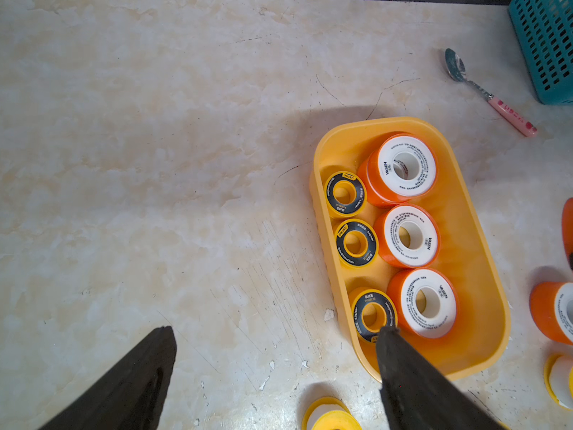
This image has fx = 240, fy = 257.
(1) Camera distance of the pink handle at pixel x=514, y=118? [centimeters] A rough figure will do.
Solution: 37 cm
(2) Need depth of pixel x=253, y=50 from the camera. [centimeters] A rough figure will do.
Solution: 34 cm
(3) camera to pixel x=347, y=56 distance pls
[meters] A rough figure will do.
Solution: 0.36 m
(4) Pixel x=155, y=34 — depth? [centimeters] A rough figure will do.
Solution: 32 cm
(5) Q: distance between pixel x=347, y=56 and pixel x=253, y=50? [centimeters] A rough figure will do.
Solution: 14 cm
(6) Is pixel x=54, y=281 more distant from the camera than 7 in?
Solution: yes
